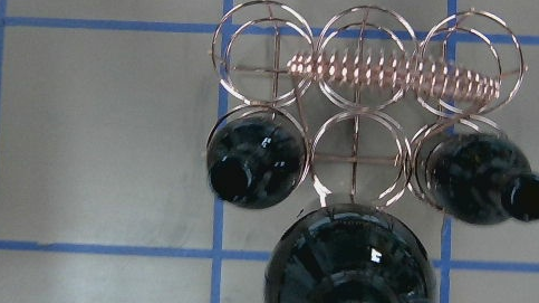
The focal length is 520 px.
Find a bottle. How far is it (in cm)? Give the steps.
Position in the image: (480, 178)
Edges: (488, 134), (488, 224)
Size in pixels = 224 - 134 = 90 px
Physical size ≈ 6.5 cm
Depth = focal length · physical size / size in pixels = 520 · 6.5 / 90 = 37.6 cm
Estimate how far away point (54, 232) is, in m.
0.544
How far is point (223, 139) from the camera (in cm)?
37.8
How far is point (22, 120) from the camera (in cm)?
54.7
